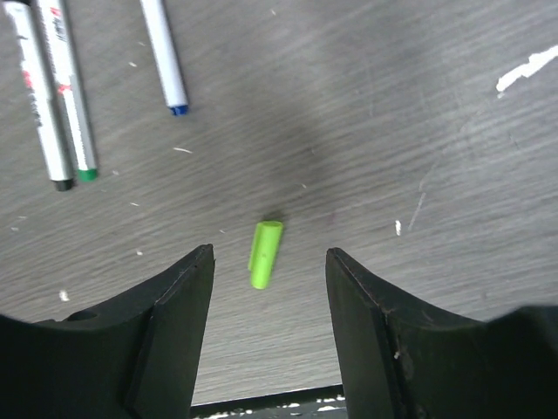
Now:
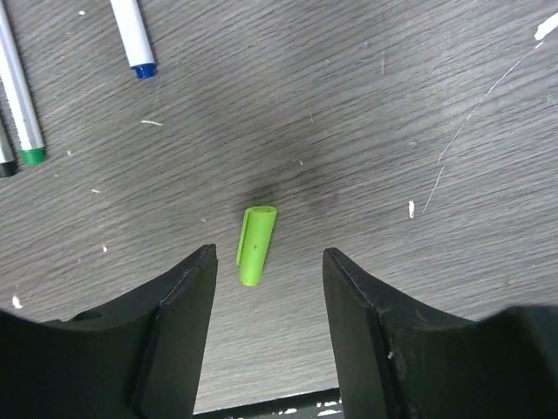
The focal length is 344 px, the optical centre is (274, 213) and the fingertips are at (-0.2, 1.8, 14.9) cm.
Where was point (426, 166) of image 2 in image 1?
[410, 191]
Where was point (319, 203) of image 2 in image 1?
[319, 220]
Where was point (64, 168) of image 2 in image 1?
[111, 185]
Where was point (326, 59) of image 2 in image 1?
[325, 103]
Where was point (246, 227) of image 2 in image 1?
[257, 238]
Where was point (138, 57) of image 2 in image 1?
[173, 98]
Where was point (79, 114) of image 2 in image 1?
[126, 142]
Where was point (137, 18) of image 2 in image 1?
[174, 68]
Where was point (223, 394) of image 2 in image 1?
[234, 386]
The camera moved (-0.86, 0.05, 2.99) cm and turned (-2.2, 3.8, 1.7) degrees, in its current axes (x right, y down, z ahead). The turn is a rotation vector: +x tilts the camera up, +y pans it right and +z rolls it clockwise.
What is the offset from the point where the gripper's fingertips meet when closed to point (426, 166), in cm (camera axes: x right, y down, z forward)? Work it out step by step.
In image 1: (410, 191)
Lens distortion: small
Without the rotation = (410, 191) rotated by (2.2, -3.8, -1.7) degrees = (384, 175)
Parallax in x = 384 - 426 = -42 px
Pixels from centre = 384 - 274 = 110 px
Depth = (focal length · move right - pixels from centre · move ahead) / parallax = (344 · (-0.86) - 110 · 2.99) / (-42) = (-295.84 - 328.9) / (-42) = -624.74 / (-42) = 14.9 cm
Right of the camera = (x - centre x) · depth / focal length = (426 - 274) · 14.9 / 344 = 6.6 cm
Down from the camera = (y - centre y) · depth / focal length = (166 - 213) · 14.9 / 344 = -2.0 cm
From the fingertips = (right, down, depth) - fingertips = (6.6, -2.0, 14.9) - (-0.2, 1.8, 14.9) = (6.8, -3.8, 0.0) cm
Between the fingers? no
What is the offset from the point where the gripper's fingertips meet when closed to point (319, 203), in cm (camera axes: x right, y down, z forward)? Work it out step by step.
In image 1: (319, 220)
Lens distortion: small
Without the rotation = (319, 220) rotated by (2.2, -3.8, -1.7) degrees = (296, 206)
Parallax in x = 296 - 319 = -23 px
Pixels from centre = 296 - 274 = 22 px
Depth = (focal length · move right - pixels from centre · move ahead) / parallax = (344 · (-0.86) - 22 · 2.99) / (-23) = (-295.84 - 65.78) / (-23) = -361.62 / (-23) = 15.7 cm
Right of the camera = (x - centre x) · depth / focal length = (319 - 274) · 15.7 / 344 = 2.1 cm
Down from the camera = (y - centre y) · depth / focal length = (203 - 213) · 15.7 / 344 = -0.5 cm
From the fingertips = (right, down, depth) - fingertips = (2.1, -0.5, 15.7) - (-0.2, 1.8, 14.9) = (2.3, -2.3, 0.8) cm
Between the fingers? no
